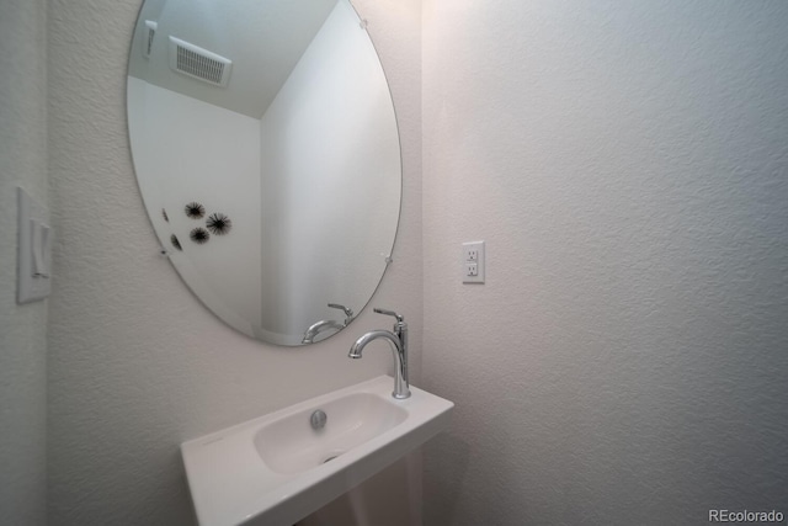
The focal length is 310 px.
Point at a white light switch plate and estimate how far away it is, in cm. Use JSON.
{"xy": [32, 250], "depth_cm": 34.0}
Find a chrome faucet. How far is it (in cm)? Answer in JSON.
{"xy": [395, 347], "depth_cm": 59.8}
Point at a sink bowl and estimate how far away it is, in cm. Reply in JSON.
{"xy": [326, 440], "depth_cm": 58.0}
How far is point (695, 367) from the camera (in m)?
0.425
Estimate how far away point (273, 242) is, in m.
0.576
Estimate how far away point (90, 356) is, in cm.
41.1
